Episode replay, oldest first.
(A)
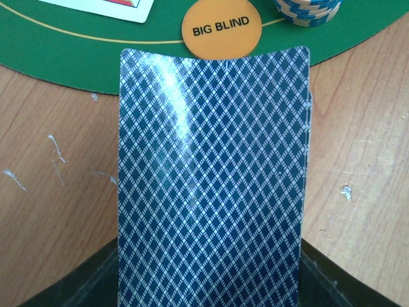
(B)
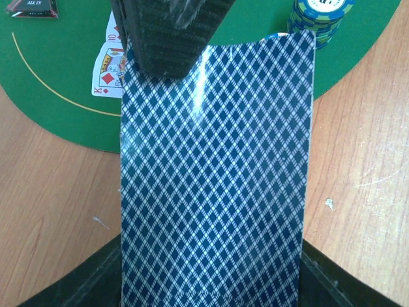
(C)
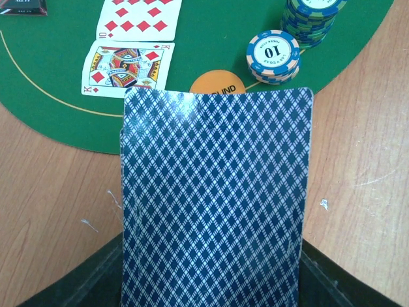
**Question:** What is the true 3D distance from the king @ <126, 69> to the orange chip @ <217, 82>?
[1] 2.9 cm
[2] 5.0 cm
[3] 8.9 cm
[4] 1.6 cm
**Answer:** 3

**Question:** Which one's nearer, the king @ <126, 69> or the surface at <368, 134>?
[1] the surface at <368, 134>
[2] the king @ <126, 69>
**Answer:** 1

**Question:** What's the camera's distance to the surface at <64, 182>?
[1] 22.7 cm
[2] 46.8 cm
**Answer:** 1

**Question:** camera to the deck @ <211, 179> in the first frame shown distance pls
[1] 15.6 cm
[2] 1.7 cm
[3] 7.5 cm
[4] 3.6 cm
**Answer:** 3

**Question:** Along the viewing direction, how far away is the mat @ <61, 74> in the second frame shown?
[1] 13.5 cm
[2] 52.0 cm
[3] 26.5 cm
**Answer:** 3

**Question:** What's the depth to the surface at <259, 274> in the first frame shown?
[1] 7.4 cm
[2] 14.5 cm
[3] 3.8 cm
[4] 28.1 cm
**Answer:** 1

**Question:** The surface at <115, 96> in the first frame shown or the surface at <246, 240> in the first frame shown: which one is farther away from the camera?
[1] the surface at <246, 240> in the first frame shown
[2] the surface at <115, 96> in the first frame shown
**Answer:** 2

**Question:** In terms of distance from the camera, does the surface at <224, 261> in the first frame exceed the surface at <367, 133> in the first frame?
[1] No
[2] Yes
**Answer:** 1

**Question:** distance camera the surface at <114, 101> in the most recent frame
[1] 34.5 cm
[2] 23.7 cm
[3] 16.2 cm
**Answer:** 2

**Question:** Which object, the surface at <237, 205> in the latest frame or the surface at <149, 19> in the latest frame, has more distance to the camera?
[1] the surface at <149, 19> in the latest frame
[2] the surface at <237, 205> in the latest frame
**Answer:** 1

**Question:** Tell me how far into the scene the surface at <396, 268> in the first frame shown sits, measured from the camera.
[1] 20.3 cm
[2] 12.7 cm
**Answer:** 2

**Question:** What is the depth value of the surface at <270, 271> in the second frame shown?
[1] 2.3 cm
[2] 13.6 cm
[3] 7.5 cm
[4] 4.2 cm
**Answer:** 3

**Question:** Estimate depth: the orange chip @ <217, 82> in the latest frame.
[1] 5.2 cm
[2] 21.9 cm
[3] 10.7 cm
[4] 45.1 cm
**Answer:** 2

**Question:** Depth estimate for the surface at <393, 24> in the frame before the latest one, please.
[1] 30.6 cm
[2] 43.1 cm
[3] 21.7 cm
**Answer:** 3

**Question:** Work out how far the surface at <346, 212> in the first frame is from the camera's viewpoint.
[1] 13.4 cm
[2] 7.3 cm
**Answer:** 1

